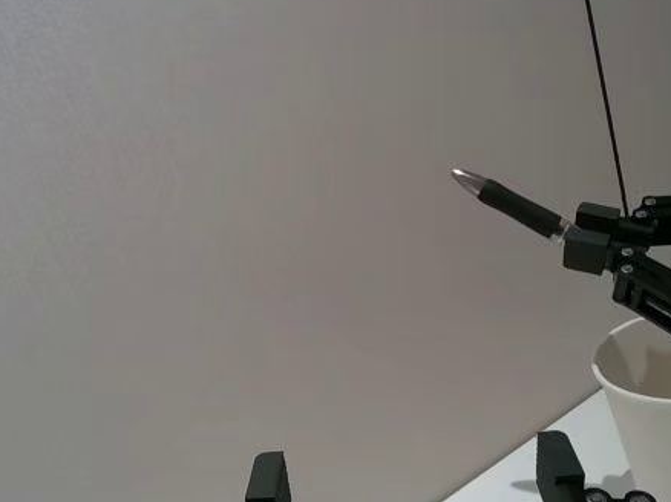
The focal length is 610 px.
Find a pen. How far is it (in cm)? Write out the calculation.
Position in the image: (500, 198)
Opposite edges: (451, 172), (566, 233)
Apparent size = sqrt((566 - 451)^2 + (233 - 172)^2) = 130 px
Real size ≈ 6.2 cm
Distance = focal length * real size / apparent size = 610 * 6.2 / 130 = 29.1 cm
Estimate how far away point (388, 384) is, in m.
0.373
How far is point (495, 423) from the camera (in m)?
0.423
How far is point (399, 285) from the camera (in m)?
0.370
